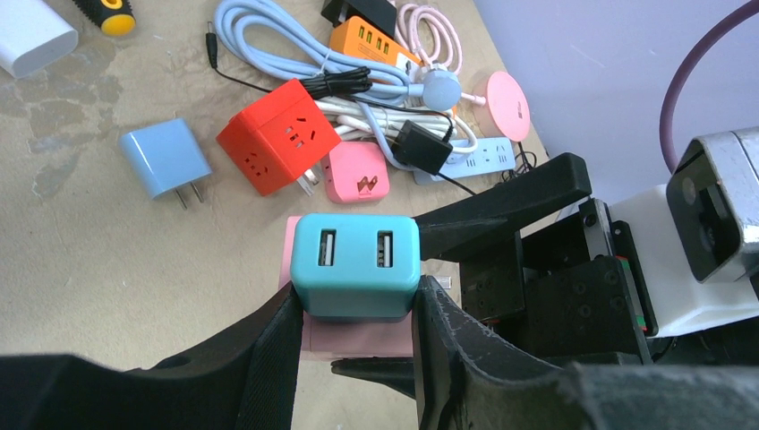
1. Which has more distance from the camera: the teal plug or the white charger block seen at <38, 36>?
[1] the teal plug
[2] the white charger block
[2]
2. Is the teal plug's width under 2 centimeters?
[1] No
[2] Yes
[1]
